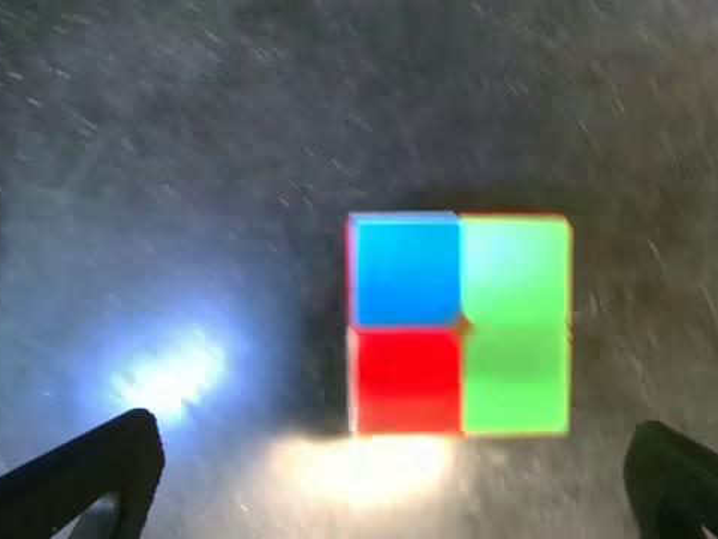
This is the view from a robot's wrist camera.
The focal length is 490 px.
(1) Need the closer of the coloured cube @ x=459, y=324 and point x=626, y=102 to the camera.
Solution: coloured cube @ x=459, y=324
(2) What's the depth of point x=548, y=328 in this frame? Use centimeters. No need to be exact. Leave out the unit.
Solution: 11
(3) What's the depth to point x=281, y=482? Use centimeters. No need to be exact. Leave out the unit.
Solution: 16
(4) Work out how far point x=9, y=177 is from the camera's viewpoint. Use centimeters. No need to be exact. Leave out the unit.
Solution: 16
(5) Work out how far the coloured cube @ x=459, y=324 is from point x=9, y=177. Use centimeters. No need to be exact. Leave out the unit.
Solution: 15
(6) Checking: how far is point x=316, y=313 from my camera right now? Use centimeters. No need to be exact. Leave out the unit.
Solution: 16
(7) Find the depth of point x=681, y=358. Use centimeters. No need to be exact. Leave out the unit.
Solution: 15
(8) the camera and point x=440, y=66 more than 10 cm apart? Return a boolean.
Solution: true
